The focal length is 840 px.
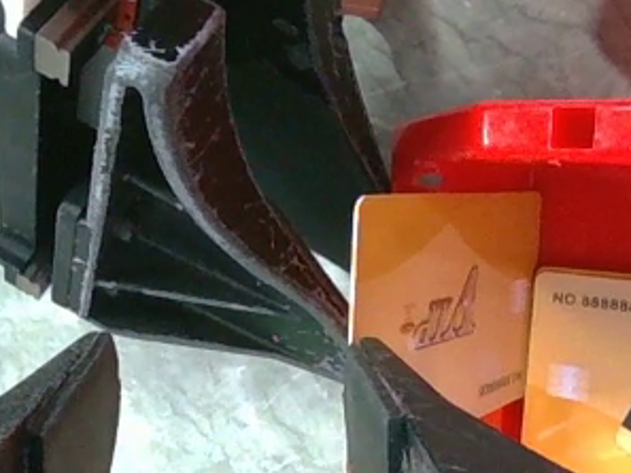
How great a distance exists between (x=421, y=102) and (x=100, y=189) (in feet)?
0.36

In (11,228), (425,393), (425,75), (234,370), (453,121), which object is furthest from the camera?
(234,370)

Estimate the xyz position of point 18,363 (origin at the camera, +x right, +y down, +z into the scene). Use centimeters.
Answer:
(-12.3, 5.3, 33.7)

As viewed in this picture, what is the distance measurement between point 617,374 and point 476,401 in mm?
35

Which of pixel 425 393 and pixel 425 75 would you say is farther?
pixel 425 75

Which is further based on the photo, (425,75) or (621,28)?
(425,75)

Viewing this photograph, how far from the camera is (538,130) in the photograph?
0.14 metres

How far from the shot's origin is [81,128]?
0.17 metres

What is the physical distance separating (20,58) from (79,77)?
0.01m

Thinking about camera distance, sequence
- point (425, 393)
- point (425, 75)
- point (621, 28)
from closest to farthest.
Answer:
1. point (425, 393)
2. point (621, 28)
3. point (425, 75)

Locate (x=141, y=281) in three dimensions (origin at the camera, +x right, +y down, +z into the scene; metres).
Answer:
(-0.041, 0.010, 0.194)

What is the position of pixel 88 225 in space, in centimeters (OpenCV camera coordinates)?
(-4.7, -0.2, 17.0)

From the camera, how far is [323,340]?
7.88 inches

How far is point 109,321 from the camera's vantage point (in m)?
0.20

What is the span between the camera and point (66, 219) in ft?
0.57

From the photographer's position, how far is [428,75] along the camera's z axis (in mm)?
237

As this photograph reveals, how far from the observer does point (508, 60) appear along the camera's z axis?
8.85 inches

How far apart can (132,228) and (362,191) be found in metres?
0.06

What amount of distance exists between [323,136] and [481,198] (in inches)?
1.63

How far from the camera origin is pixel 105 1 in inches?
5.54

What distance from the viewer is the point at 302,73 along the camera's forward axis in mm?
195

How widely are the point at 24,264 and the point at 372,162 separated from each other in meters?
0.09
